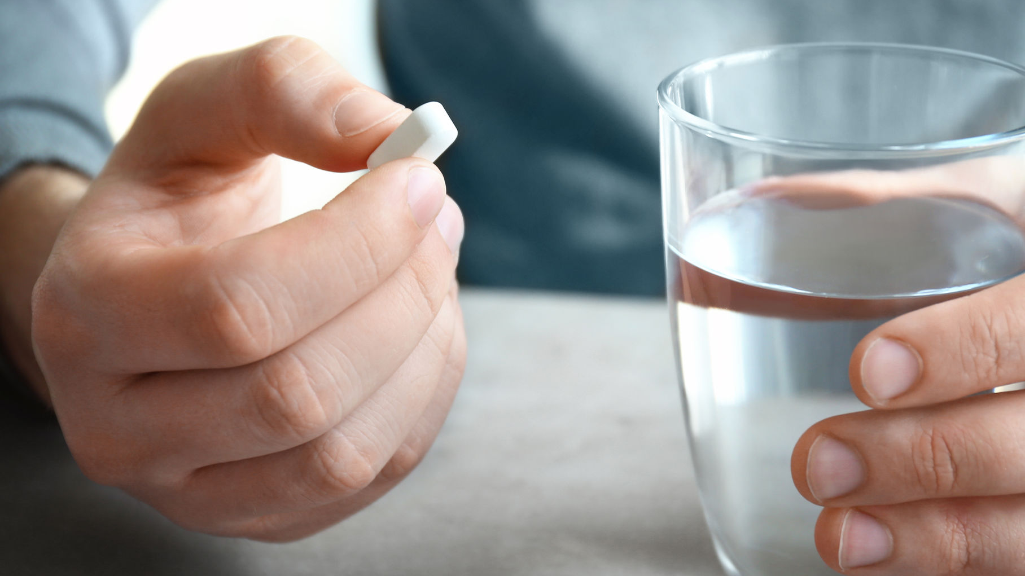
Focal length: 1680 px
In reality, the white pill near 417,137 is 0.9 cm wide.
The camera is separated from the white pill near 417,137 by 31.9 cm.
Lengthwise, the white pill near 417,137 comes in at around 1.8 cm.
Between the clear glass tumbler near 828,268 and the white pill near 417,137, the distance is 8.3 cm.
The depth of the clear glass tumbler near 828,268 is 32.4 cm.
